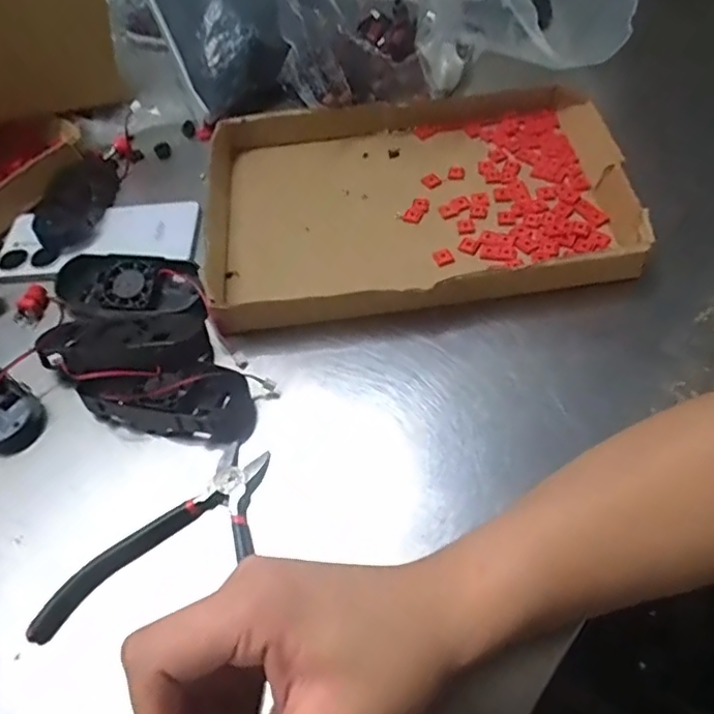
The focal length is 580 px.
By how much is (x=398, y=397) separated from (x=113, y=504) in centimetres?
30.8

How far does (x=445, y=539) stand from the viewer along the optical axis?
322 mm

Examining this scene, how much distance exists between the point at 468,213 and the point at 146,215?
10.64 inches

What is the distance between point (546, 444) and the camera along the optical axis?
0.356 metres

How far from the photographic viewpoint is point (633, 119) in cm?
62.2

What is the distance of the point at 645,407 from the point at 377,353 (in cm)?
17.4

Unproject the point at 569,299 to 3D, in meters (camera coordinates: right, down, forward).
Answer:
(0.149, -0.040, 0.409)

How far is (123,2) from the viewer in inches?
26.52

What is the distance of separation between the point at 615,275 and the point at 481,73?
36.8 cm

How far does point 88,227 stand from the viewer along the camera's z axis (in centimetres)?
48.8

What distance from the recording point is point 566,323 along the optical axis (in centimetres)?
40.0

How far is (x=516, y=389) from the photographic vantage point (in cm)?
37.7

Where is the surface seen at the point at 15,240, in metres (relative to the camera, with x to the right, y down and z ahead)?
(-0.288, -0.098, 0.494)

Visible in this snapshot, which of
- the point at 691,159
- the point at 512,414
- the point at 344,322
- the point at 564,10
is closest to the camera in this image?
the point at 512,414

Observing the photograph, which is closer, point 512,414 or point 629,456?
point 629,456

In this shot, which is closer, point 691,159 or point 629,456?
point 629,456

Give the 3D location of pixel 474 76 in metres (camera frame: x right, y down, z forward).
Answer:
(0.134, -0.321, 0.668)

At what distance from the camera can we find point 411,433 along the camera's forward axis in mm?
364

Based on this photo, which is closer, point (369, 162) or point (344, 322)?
point (344, 322)

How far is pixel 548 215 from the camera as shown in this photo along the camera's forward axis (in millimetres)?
454

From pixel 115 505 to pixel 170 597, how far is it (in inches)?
4.25

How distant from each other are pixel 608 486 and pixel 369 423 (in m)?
0.150

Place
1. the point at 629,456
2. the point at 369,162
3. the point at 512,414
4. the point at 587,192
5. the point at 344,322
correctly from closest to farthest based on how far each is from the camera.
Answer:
the point at 629,456 → the point at 512,414 → the point at 344,322 → the point at 587,192 → the point at 369,162
